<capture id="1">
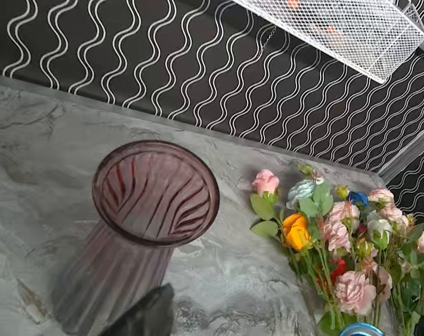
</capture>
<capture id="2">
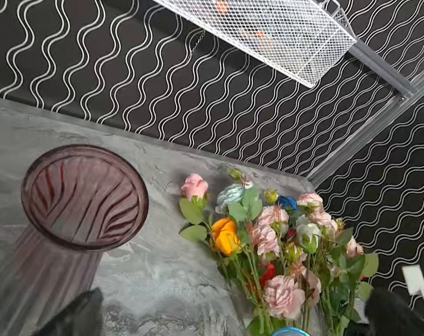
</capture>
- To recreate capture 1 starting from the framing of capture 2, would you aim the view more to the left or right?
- left
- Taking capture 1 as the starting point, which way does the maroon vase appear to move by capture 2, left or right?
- left
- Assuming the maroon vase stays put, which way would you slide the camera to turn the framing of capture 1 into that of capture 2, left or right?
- right
